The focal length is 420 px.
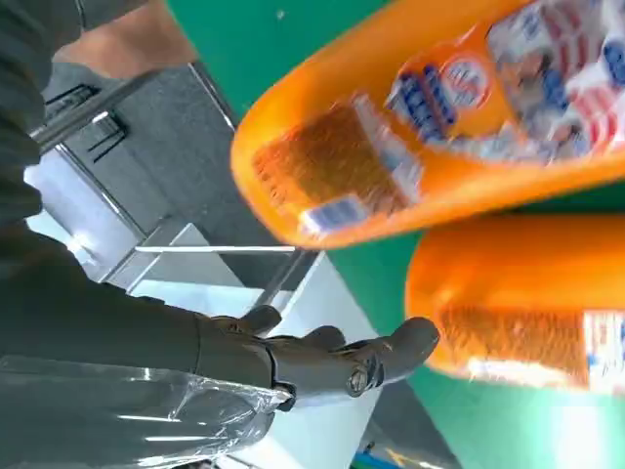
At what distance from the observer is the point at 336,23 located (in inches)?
7.65

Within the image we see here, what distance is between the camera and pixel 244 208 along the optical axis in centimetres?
157.0

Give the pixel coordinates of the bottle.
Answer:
(499, 128)

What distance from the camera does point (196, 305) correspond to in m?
1.333

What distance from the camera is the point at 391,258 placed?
292 mm
